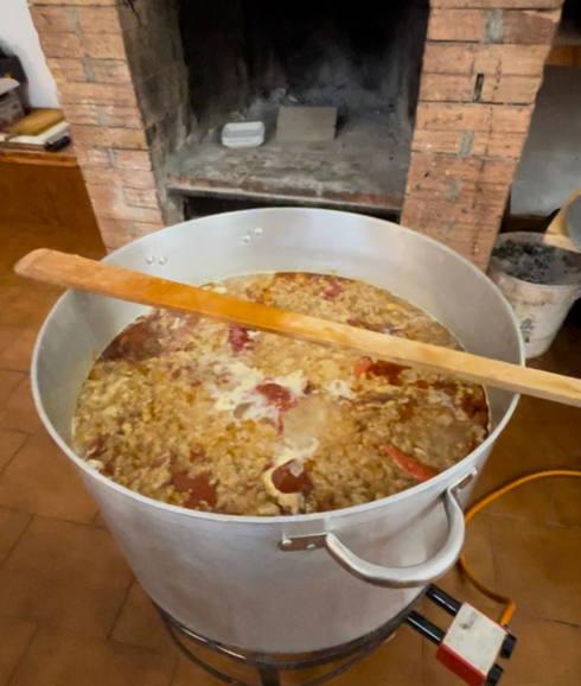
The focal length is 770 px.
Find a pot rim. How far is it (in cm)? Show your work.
Position in the image: (301, 516)
Edges: (42, 420), (518, 395)
Apparent size = √((518 − 42)² + (420 − 395)²) = 477 px
Physical size ≈ 45.5 cm
Distance = focal length × physical size / apparent size = 770 × 45.5 / 477 = 73.4 cm
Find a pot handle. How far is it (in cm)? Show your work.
Position in the image: (395, 573)
Edges: (283, 550), (464, 535)
Apparent size = √((464 − 283)² + (550 − 535)²) = 182 px
Physical size ≈ 16.4 cm
Distance = focal length × physical size / apparent size = 770 × 16.4 / 182 = 69.4 cm
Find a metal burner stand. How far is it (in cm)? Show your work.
Position in the image: (281, 662)
Edges: (184, 653), (404, 620)
Apparent size = √((404 − 184)² + (653 − 620)²) = 222 px
Physical size ≈ 27.8 cm
Distance = focal length × physical size / apparent size = 770 × 27.8 / 222 = 96.4 cm
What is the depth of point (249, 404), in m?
0.99
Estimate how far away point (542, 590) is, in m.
1.25
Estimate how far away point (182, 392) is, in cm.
101.5
